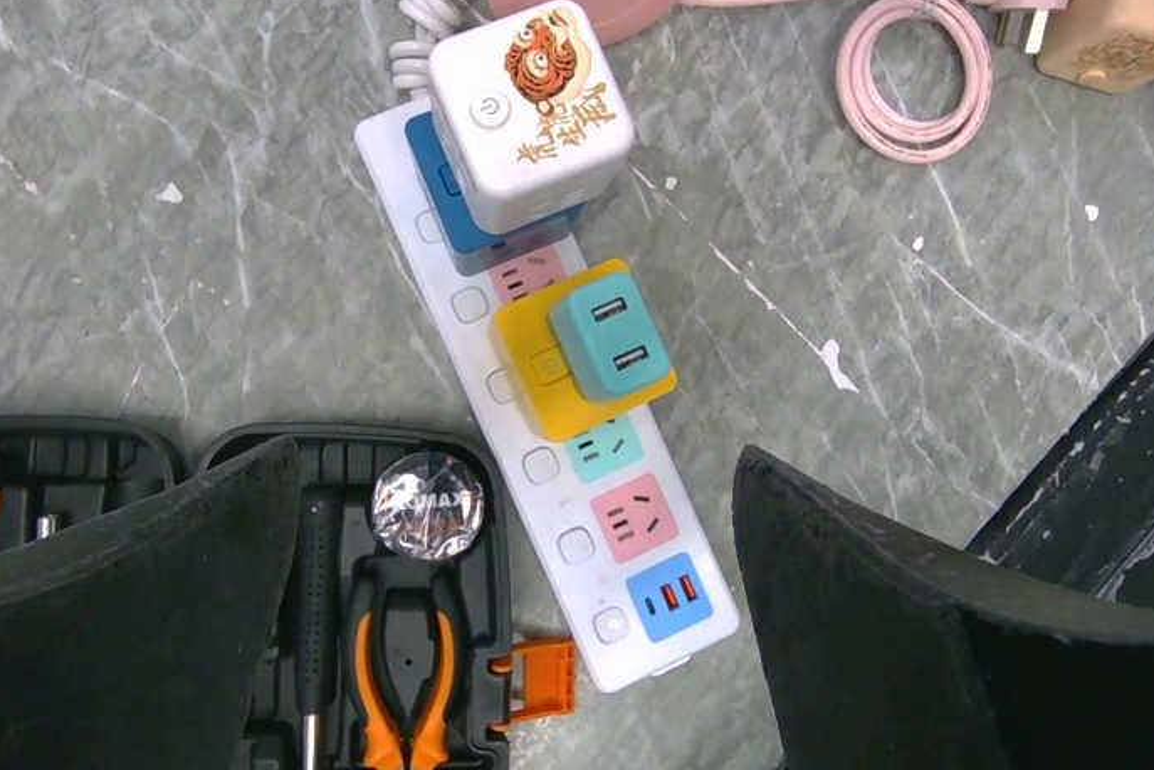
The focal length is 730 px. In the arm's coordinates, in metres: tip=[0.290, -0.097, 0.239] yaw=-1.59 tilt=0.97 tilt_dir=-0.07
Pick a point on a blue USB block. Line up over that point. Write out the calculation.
Blue USB block: pixel (603, 328)
Where the gripper would land: (504, 442)
Offset right in the image ≈ 0.032 m
Offset up in the image ≈ 0.040 m
Image right, in the arm's axes = (cos(yaw), sin(yaw)) = (cos(-1.59), sin(-1.59)) = (-0.019, -1.000)
Image up, in the arm's axes = (-sin(yaw), cos(yaw)) = (1.000, -0.019)
Move = offset right × image right + offset up × image up = 0.032 × (-0.019, -1.000) + 0.040 × (1.000, -0.019) = (0.039, -0.033) m
New position = tip + move = (0.290, -0.097) + (0.039, -0.033) = (0.329, -0.130) m
Distance to move = √(0.039² + (-0.033)²) = 0.051 m
Already lined up (within 0.02 m)? 0.051 ≥ 0.02, so no
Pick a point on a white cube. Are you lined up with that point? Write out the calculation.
White cube: pixel (535, 130)
Where the gripper would land: (504, 442)
Offset right in the image ≈ 0.007 m
Offset up in the image ≈ 0.101 m
Image right, in the arm's axes = (cos(yaw), sin(yaw)) = (cos(-1.59), sin(-1.59)) = (-0.019, -1.000)
Image up, in the arm's axes = (-sin(yaw), cos(yaw)) = (1.000, -0.019)
Move = offset right × image right + offset up × image up = 0.007 × (-0.019, -1.000) + 0.101 × (1.000, -0.019) = (0.101, -0.009) m
New position = tip + move = (0.290, -0.097) + (0.101, -0.009) = (0.391, -0.106) m
Distance to move = √(0.101² + (-0.009)²) = 0.101 m
Lined up (within 0.02 m)? 0.101 ≥ 0.02, so no
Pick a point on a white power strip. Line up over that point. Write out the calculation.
White power strip: pixel (624, 585)
Where the gripper would land: (504, 442)
Offset right in the image ≈ 0.058 m
Offset up in the image ≈ -0.069 m
Image right, in the arm's axes = (cos(yaw), sin(yaw)) = (cos(-1.59), sin(-1.59)) = (-0.019, -1.000)
Image up, in the arm's axes = (-sin(yaw), cos(yaw)) = (1.000, -0.019)
Move = offset right × image right + offset up × image up = 0.058 × (-0.019, -1.000) + (-0.069) × (1.000, -0.019) = (-0.070, -0.057) m
New position = tip + move = (0.290, -0.097) + (-0.070, -0.057) = (0.220, -0.154) m
Distance to move = √((-0.070)² + (-0.057)²) = 0.090 m
Already lined up (within 0.02 m)? 0.090 ≥ 0.02, so no
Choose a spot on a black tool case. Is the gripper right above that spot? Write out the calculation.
Black tool case: pixel (84, 466)
Where the gripper would land: (504, 442)
Offset right in the image ≈ -0.199 m
Offset up in the image ≈ -0.014 m
Image right, in the arm's axes = (cos(yaw), sin(yaw)) = (cos(-1.59), sin(-1.59)) = (-0.019, -1.000)
Image up, in the arm's axes = (-sin(yaw), cos(yaw)) = (1.000, -0.019)
Move = offset right × image right + offset up × image up = -0.199 × (-0.019, -1.000) + (-0.014) × (1.000, -0.019) = (-0.010, 0.199) m
New position = tip + move = (0.290, -0.097) + (-0.010, 0.199) = (0.280, 0.102) m
Distance to move = √((-0.010)² + 0.199²) = 0.199 m
Lined up (within 0.02 m)? 0.199 ≥ 0.02, so no
